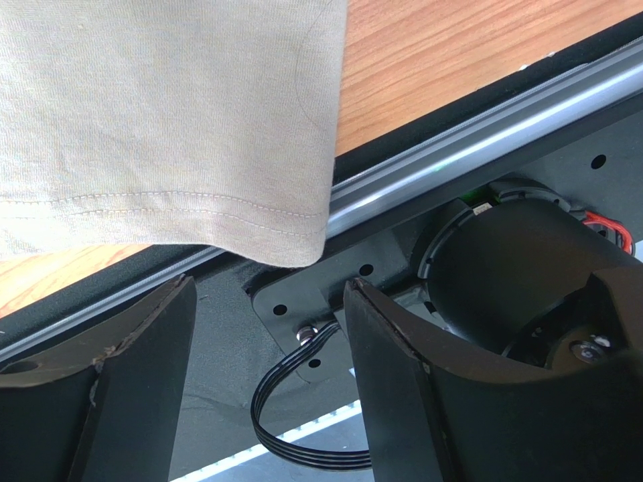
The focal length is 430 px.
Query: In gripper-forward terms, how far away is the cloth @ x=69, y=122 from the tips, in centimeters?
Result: 3.8 centimeters
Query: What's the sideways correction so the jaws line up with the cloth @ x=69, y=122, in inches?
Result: Left: 2.6 inches
